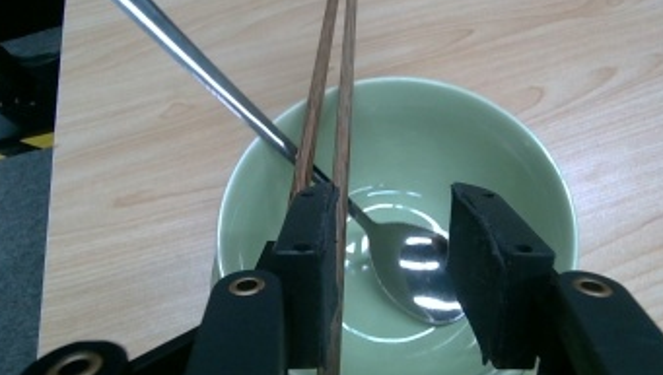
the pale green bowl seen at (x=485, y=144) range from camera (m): 0.170
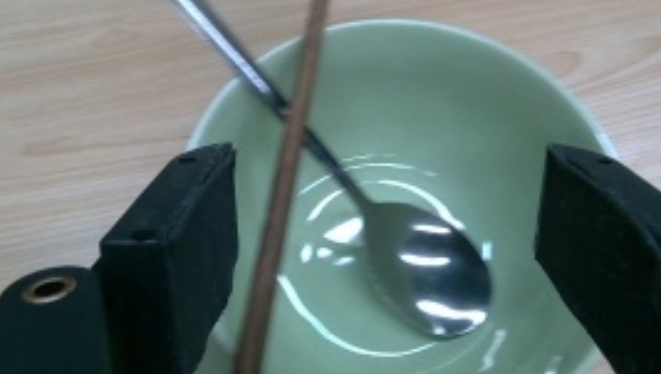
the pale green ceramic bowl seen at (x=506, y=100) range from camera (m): 0.175
